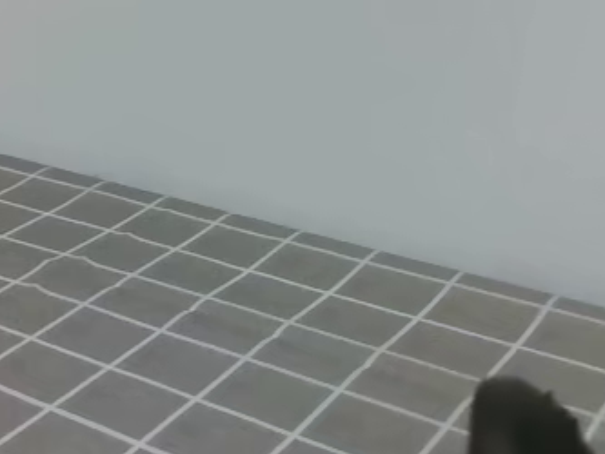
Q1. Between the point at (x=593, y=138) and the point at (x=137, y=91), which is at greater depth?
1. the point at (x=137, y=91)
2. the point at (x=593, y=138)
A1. 1.

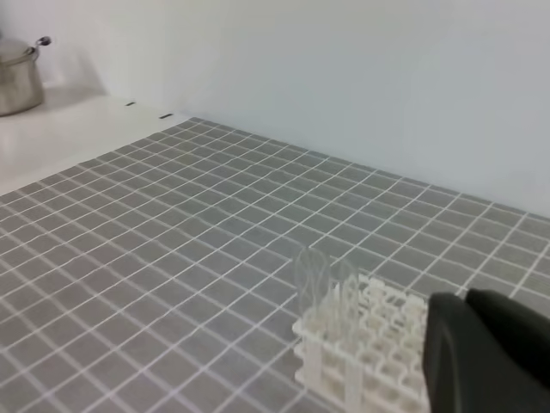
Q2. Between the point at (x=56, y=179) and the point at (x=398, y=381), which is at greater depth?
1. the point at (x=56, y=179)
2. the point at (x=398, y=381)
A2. 1.

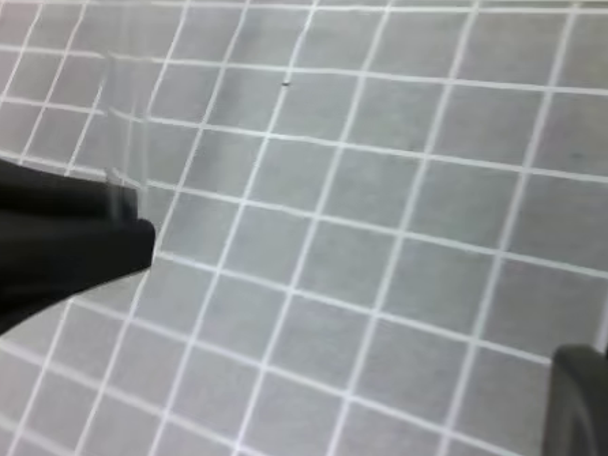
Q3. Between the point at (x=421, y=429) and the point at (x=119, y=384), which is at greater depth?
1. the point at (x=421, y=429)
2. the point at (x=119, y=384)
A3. 2.

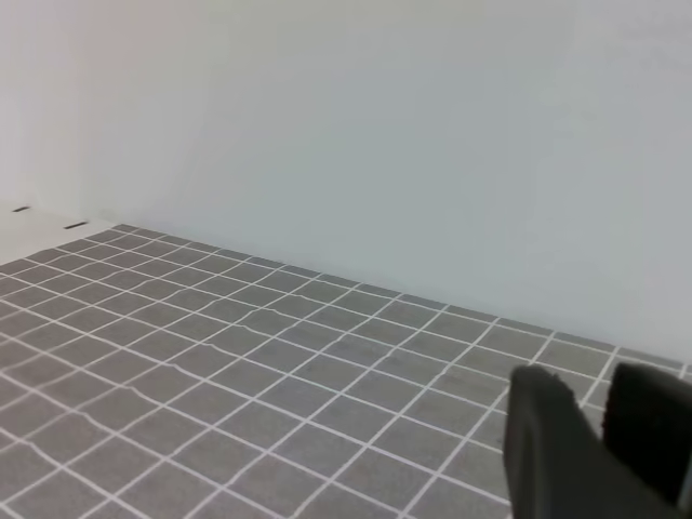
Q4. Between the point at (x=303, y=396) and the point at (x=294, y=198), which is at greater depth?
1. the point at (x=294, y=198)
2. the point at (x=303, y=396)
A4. 1.

